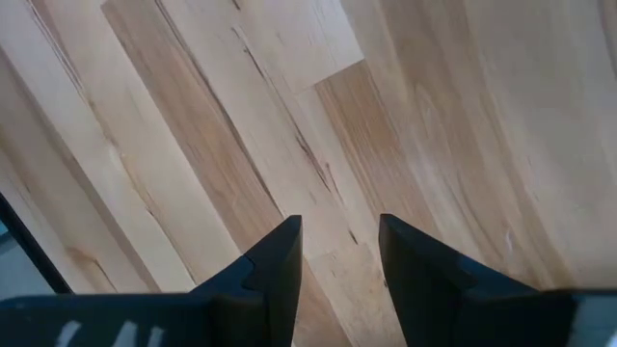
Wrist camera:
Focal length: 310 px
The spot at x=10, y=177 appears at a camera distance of 0.25 m.
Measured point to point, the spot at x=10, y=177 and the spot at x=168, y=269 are 0.15 m apart.
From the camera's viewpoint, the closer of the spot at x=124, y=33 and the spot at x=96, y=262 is the spot at x=124, y=33.
